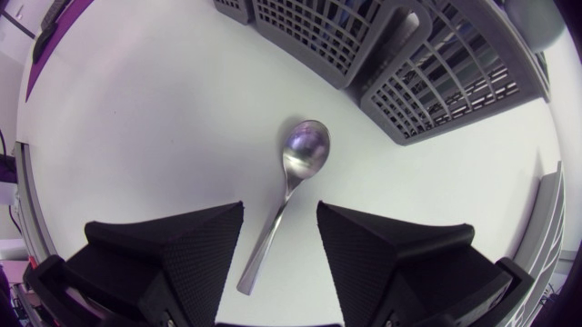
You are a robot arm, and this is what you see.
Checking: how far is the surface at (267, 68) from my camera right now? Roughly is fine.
Roughly 0.15m
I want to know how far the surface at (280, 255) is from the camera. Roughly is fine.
Roughly 0.13m
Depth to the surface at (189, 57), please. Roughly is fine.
Roughly 0.15m
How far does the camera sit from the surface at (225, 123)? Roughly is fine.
Roughly 0.14m
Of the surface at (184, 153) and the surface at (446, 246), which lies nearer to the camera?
The surface at (446, 246)
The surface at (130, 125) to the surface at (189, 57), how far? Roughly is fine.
Roughly 0.08m
